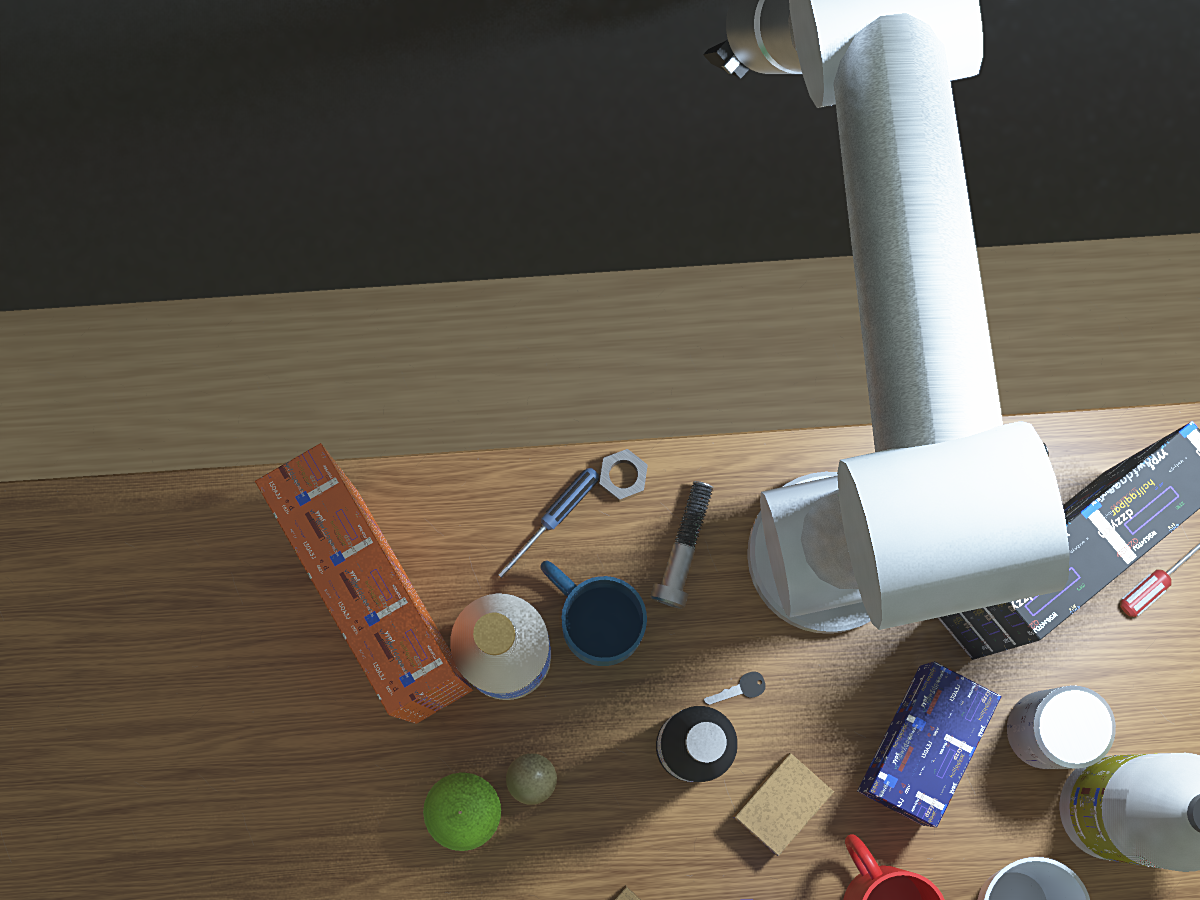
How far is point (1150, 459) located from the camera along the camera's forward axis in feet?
5.445

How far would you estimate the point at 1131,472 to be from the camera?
1658 mm

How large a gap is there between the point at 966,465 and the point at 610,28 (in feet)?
2.573

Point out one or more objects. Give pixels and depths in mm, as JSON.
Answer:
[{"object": "key", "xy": [743, 687], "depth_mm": 1914}, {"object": "box", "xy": [1097, 541], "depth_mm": 1651}]

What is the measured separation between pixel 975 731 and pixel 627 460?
1.216 ft

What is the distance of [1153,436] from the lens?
76.86 inches

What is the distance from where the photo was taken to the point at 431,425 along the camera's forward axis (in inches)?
113.42

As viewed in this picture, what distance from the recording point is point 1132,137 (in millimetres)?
2437

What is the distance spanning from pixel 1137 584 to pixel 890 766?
28.7 cm

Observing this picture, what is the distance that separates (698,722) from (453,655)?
0.196m

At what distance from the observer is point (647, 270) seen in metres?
2.913

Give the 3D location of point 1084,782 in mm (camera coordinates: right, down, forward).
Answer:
(396, 272, 1836)

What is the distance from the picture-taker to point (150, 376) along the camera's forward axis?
9.469 ft

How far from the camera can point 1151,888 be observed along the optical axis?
189.7 centimetres

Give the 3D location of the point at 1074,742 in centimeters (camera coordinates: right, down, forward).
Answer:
(37.9, 23.4, 179.2)

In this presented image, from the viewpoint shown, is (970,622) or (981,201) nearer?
(970,622)

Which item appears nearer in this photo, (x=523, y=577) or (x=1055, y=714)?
(x=1055, y=714)

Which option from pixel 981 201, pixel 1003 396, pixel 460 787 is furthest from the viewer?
pixel 1003 396
